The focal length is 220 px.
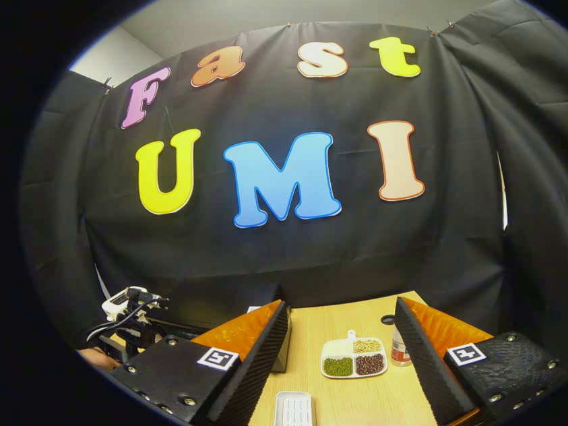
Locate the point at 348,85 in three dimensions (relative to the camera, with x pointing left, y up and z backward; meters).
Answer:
(-0.187, 0.496, -0.586)

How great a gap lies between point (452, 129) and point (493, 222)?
411 millimetres

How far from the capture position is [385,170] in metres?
0.59

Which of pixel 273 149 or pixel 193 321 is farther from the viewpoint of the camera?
pixel 273 149

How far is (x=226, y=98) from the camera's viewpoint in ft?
2.07

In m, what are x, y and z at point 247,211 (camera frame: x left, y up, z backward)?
(0.113, 0.006, -0.654)

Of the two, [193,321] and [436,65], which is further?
[436,65]

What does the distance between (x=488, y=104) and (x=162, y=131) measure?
3.952 feet

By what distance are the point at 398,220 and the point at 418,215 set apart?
7.2 cm

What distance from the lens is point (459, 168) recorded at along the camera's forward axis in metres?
0.53

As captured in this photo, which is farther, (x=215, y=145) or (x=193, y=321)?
(x=215, y=145)

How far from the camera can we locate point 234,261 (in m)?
0.68

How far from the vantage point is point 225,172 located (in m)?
0.65

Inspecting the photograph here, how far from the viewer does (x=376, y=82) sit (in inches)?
22.45

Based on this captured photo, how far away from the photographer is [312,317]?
0.61 metres

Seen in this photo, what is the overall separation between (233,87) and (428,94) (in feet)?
2.31

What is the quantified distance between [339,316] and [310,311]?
0.351 feet

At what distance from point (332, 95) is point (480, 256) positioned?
2.748 ft

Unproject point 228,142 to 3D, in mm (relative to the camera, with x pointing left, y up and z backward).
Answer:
(187, 250, -642)

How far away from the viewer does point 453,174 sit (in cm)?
53.9

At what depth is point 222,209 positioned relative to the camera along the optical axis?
662 mm
